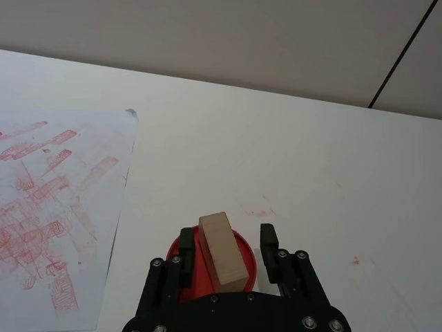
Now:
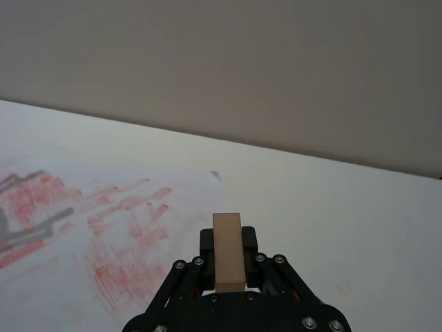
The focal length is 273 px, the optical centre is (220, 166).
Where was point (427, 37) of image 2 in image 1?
out of view
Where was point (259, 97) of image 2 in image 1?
[178, 16]
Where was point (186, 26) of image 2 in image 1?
out of view
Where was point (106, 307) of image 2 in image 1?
out of view
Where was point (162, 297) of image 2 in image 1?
on the gripper
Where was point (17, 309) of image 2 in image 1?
out of view
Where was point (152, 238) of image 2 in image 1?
[48, 190]
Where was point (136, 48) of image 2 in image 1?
out of view
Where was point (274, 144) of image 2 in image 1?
[202, 78]
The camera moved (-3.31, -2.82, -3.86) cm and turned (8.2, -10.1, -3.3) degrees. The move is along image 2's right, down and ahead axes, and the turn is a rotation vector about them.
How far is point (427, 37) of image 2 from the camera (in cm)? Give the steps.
In image 1: out of view, so can't triangulate
Depth ≈ 25.1 cm
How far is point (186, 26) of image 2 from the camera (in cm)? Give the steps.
In image 1: out of view, so can't triangulate
Depth ≈ 31.4 cm
